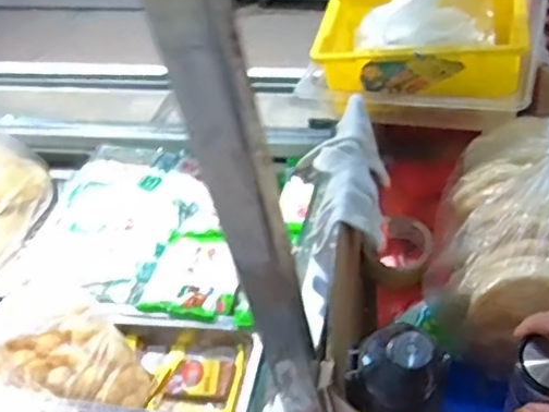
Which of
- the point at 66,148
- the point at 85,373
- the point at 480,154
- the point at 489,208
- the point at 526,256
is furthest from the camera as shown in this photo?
the point at 66,148

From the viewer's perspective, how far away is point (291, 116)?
1.28 metres

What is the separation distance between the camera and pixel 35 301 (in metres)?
1.14

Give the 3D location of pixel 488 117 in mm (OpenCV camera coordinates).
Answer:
(282, -117, 791)

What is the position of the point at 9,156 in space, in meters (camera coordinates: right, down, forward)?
(-0.526, -0.103, 1.327)

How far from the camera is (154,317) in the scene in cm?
108.1

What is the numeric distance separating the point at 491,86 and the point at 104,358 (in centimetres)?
68.5

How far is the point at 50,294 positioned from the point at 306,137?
1.794ft

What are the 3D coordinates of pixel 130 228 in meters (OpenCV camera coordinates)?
(-0.267, 0.040, 1.223)

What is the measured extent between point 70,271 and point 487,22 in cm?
83.7

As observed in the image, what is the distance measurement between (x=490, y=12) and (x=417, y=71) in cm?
17.3

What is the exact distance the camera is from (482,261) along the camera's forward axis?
68.8 cm

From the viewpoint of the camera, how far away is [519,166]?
74.0 centimetres

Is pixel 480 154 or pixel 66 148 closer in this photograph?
pixel 480 154

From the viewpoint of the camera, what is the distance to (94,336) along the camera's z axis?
100.6 cm

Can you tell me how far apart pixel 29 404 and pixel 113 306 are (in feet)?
1.09

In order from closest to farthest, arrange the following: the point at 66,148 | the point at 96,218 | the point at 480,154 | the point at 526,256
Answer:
the point at 526,256
the point at 480,154
the point at 96,218
the point at 66,148

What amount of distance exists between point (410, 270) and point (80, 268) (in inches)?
25.60

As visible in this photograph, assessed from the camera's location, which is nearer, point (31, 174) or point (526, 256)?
point (526, 256)

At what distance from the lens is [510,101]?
76.1cm

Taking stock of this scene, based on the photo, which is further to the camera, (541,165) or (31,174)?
(31,174)

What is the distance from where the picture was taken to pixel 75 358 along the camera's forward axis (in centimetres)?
96.4

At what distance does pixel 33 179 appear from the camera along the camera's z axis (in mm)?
1349
